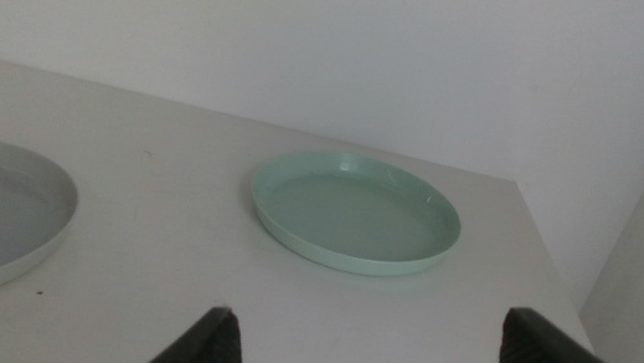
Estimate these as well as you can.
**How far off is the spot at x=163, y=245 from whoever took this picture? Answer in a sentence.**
I'd estimate 40.9 cm.

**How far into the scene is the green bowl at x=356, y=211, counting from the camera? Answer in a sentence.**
It's about 51.1 cm away.

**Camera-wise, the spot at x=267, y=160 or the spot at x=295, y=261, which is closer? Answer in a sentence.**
It's the spot at x=295, y=261.

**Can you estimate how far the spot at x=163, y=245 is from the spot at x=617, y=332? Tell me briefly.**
Around 54.6 cm.

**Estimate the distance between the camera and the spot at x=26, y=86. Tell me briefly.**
Estimated at 61.2 cm.

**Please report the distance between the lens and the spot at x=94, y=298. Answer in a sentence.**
It's roughly 34.6 cm from the lens.

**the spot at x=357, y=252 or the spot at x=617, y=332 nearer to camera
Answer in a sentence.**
The spot at x=357, y=252 is closest.

